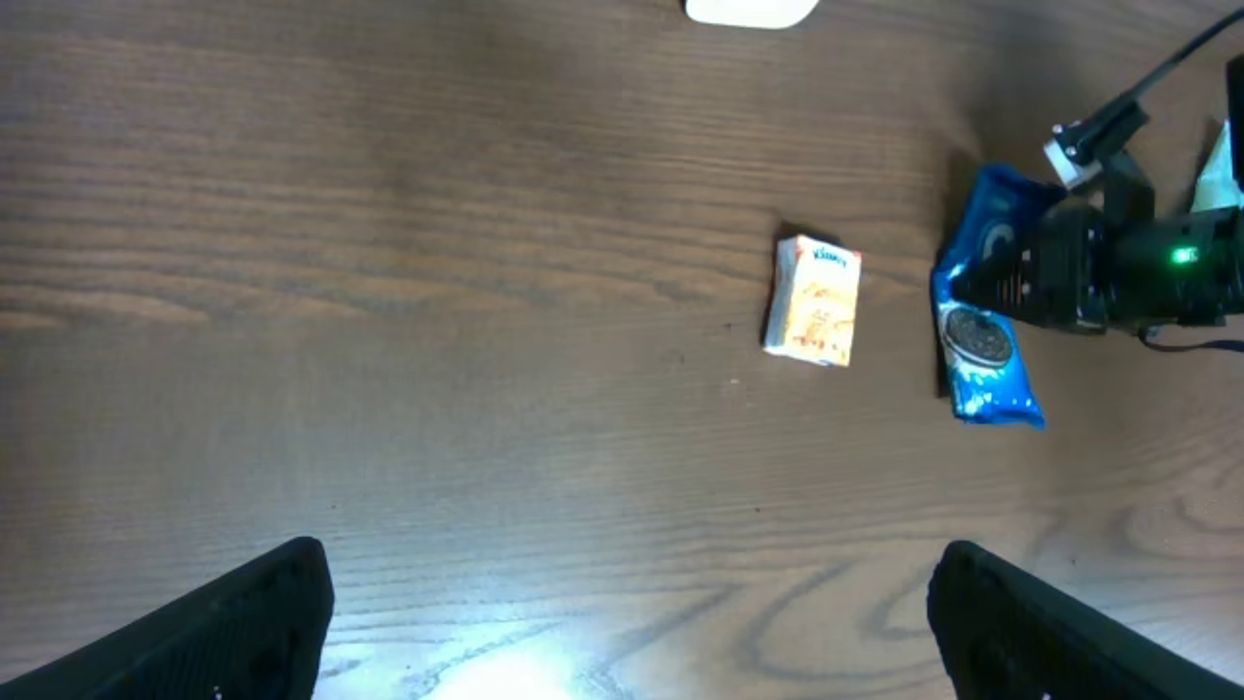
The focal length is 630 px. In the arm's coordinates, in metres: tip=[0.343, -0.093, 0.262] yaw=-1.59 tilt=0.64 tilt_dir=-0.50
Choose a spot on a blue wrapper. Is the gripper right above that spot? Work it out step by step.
Blue wrapper: at (992, 395)
Spot straight below the gripper: (467, 456)
Offset right in the picture: about 0.360 m
Offset up in the picture: about 0.040 m
Picture right, in the arm's axes = (cos(yaw), sin(yaw)) = (cos(-1.59), sin(-1.59)) = (-0.019, -1.000)
Picture up, in the arm's axes = (-sin(yaw), cos(yaw)) = (1.000, -0.019)
Move = offset right * picture right + offset up * picture up = 0.360 * (-0.019, -1.000) + 0.040 * (1.000, -0.019) = (0.033, -0.361) m
New position = tip + move = (0.343, -0.093) + (0.033, -0.361) = (0.376, -0.454) m
Distance to move = sqrt(0.033^2 + (-0.361)^2) = 0.363 m
Lined up (within 0.02 m)? 0.363 >= 0.02, so no
